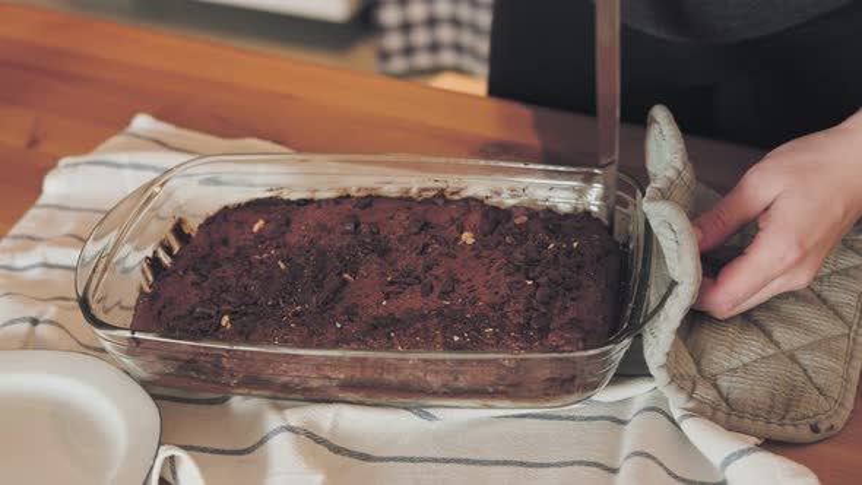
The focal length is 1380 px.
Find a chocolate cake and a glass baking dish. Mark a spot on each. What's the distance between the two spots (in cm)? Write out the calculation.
Chocolate cake: pixel (386, 275), depth ≈ 77.1 cm
Glass baking dish: pixel (335, 365), depth ≈ 72.8 cm
Gap across the image ≈ 5.3 cm
Depth gap = 77.1 - 72.8 = 4.3 cm
Straight-line distance = √(gap across the image² + depth gap²) = √(5.3² + 4.3²) = 6.8 cm
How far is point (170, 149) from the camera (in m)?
0.96
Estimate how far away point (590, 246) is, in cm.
78.1
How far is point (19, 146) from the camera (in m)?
0.98
